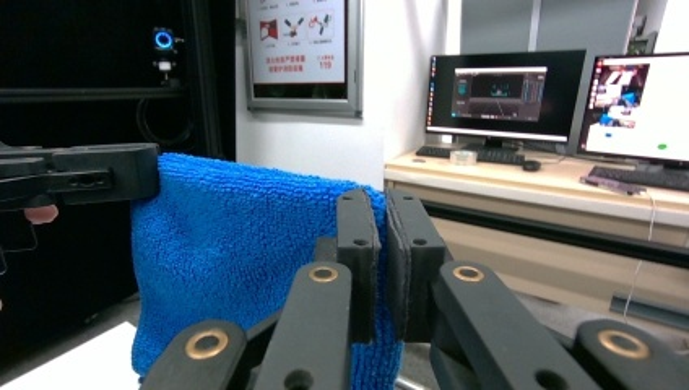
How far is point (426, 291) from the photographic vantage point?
0.079 m

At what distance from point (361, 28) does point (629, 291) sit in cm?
124.2

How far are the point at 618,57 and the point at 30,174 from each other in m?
1.603

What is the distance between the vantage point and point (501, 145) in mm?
1634

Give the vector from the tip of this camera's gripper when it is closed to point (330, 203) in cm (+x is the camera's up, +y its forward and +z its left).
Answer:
(0.3, 0.6, 1.3)

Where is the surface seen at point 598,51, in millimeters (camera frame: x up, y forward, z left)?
(590, 1439, -1048)

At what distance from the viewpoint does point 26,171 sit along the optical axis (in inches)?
5.93

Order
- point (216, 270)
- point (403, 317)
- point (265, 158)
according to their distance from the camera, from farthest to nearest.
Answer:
1. point (265, 158)
2. point (216, 270)
3. point (403, 317)

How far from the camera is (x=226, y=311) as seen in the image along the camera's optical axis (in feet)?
0.522

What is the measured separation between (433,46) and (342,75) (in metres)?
0.574

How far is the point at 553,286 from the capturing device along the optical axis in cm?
121.0

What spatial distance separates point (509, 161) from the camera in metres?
1.402

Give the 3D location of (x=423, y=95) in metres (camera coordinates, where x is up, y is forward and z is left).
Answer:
(0.471, 1.667, -0.375)

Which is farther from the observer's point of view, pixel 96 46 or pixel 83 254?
pixel 83 254

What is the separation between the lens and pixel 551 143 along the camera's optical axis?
144.0 cm

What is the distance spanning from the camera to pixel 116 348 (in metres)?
0.598

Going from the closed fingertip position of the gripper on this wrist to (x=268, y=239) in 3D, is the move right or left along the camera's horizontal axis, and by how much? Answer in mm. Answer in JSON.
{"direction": "left", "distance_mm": 38}

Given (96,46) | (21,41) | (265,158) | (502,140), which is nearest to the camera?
(21,41)

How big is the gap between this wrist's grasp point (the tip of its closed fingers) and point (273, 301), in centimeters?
6.0

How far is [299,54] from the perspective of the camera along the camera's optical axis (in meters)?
1.480

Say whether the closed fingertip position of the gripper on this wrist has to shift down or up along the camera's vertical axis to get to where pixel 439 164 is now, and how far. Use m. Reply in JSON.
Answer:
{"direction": "up", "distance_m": 0.125}

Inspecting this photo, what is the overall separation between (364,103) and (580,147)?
0.858m

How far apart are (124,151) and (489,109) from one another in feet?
5.282

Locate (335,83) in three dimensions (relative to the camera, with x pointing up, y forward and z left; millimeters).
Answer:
(447, 1423, 33)

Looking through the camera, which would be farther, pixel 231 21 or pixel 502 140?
pixel 502 140

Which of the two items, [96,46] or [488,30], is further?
[488,30]

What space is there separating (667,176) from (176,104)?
183.6cm
